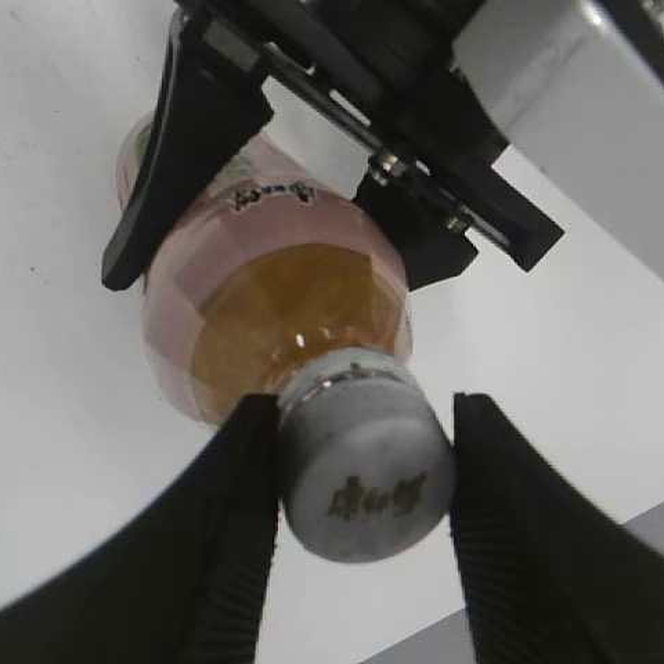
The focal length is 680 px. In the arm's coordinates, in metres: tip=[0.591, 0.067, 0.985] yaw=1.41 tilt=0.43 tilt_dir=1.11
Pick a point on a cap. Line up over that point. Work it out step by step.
Cap: at (367, 466)
Where the gripper would land: (369, 449)
Error right in the picture ~ -0.005 m
Error up in the picture ~ 0.007 m, after correcting for the viewing angle (in raw pixels, the point is below the landing spot)
Picture right, in the arm's axes = (cos(yaw), sin(yaw)) = (cos(1.41), sin(1.41)) = (0.160, 0.987)
Picture up, in the arm's axes = (-sin(yaw), cos(yaw)) = (-0.987, 0.160)
Move = error right * picture right + error up * picture up = -0.005 * (0.160, 0.987) + 0.007 * (-0.987, 0.160) = (-0.008, -0.004) m
Target = tip + move = (0.591, 0.067) + (-0.008, -0.004) = (0.583, 0.063) m
Distance to move = sqrt((-0.008)**2 + (-0.004)**2) = 0.009 m
Lined up to begin with (within 0.02 m)? 0.009 < 0.02, so yes
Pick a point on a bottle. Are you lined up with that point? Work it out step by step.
Bottle: at (275, 284)
Where the gripper would land: (369, 449)
Error right in the picture ~ -0.005 m
Error up in the picture ~ 0.017 m
Picture right, in the arm's axes = (cos(yaw), sin(yaw)) = (cos(1.41), sin(1.41)) = (0.160, 0.987)
Picture up, in the arm's axes = (-sin(yaw), cos(yaw)) = (-0.987, 0.160)
Move = error right * picture right + error up * picture up = -0.005 * (0.160, 0.987) + 0.017 * (-0.987, 0.160) = (-0.018, -0.002) m
Target = tip + move = (0.591, 0.067) + (-0.018, -0.002) = (0.573, 0.065) m
Distance to move = sqrt((-0.018)**2 + (-0.002)**2) = 0.018 m
Lined up (within 0.02 m)? 0.018 < 0.02, so yes
